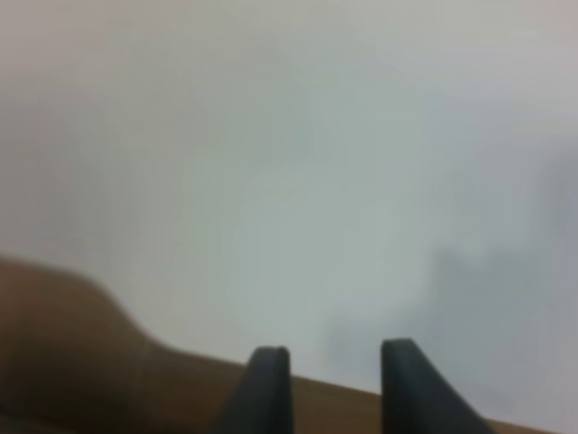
**From where this photo was taken, how far away is the point at (573, 145)? Use inches. Reply in plain English.**
The camera is 13.1 inches from the point at (573, 145).

**From where this photo was taken, how far away is the point at (41, 248)? Use inches. Reply in plain English.**
The camera is 13.5 inches from the point at (41, 248).

**From where this photo was taken, how far away is the point at (97, 70)? Use inches. Reply in plain English.**
The camera is 14.2 inches from the point at (97, 70).

**From where this photo was taken, how far away is the point at (408, 230)? Use inches. Reply in plain English.**
The camera is 13.0 inches from the point at (408, 230).

**From where this photo was taken, how far away is the point at (520, 88)? Use inches. Reply in plain English.**
The camera is 13.4 inches from the point at (520, 88).

